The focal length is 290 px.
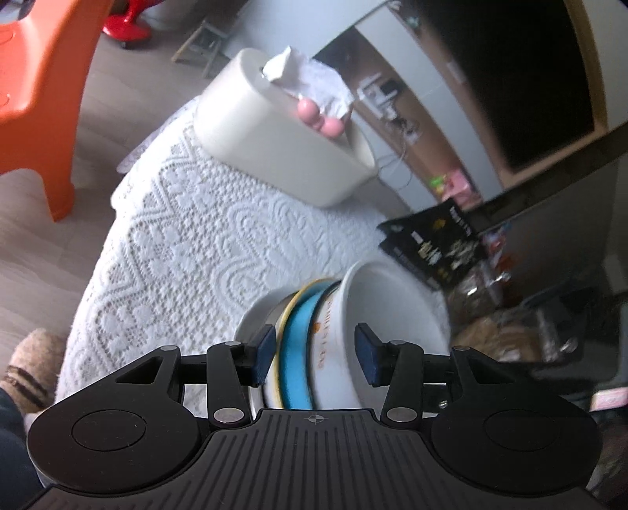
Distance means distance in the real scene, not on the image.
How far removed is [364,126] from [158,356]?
176.7 cm

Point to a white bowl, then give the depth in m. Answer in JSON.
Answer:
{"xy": [389, 310], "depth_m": 0.181}

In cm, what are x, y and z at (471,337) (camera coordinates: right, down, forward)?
(32.8, 16.6, 53.9)

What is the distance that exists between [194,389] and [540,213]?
3.073 m

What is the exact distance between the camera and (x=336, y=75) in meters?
0.297

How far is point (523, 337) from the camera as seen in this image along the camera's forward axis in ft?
1.547

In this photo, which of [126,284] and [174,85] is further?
[174,85]

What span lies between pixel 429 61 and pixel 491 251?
239.5 centimetres

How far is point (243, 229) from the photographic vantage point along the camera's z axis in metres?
0.304

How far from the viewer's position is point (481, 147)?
1670 mm

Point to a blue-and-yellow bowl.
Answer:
[298, 353]

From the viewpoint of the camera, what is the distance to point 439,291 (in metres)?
0.638

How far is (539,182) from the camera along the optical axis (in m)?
1.931

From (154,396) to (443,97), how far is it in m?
1.819

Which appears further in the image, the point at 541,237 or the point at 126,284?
the point at 541,237

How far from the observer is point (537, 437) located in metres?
0.042

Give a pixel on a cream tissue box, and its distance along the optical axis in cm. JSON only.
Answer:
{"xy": [283, 149], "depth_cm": 30.6}

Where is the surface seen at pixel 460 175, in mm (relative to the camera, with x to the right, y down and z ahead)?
(1143, -652, 2050)

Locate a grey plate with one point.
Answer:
[255, 314]

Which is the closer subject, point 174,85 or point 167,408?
point 167,408

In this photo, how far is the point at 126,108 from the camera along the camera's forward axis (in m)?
0.677

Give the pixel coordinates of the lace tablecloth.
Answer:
[204,251]
